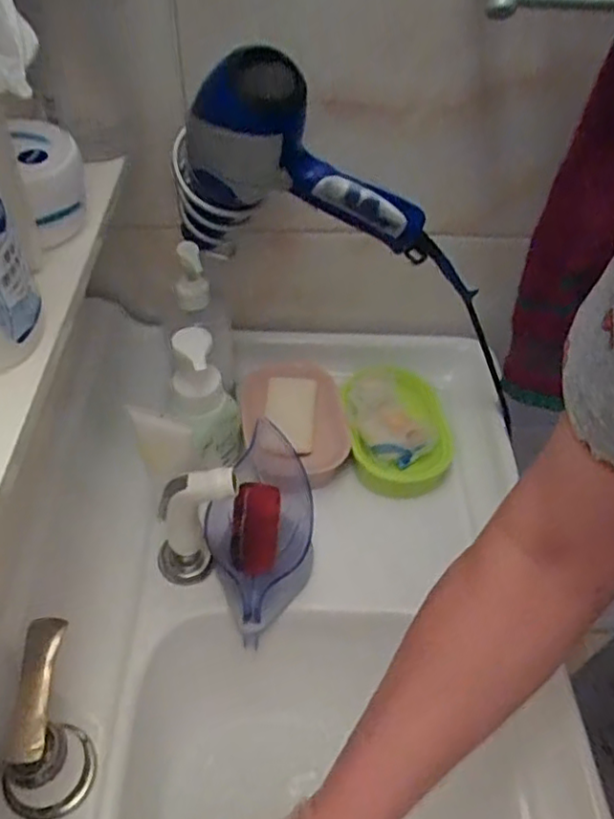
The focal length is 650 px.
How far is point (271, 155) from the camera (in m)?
0.504
